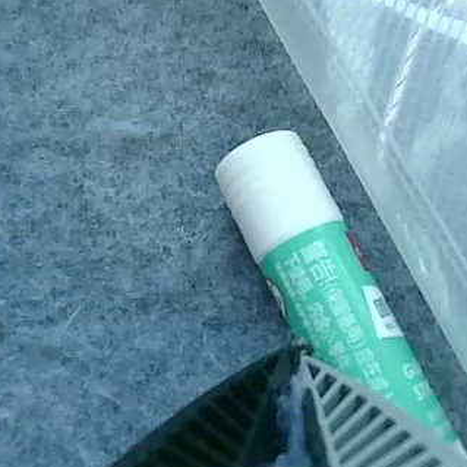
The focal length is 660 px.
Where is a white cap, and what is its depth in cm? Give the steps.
Location: (278, 193)
Endpoints: (247, 141), (296, 234)
Apparent span = sqrt((296 - 247)^2 + (234 - 141)^2) = 105 px
Real span ≈ 2.2 cm
Depth = focal length * real span / apparent span = 660 * 2.2 / 105 = 13.8 cm
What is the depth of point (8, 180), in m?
0.15
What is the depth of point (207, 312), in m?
0.14
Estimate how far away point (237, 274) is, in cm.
14.4
